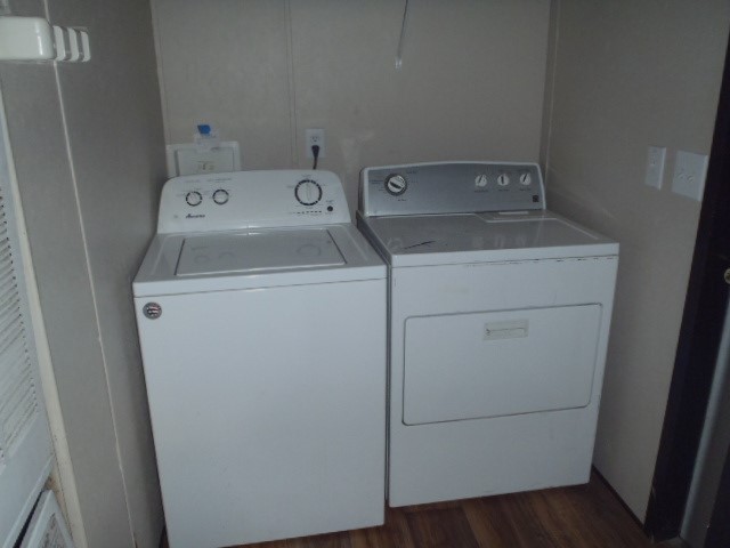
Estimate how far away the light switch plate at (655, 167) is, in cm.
178.5
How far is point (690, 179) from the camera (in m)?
1.642
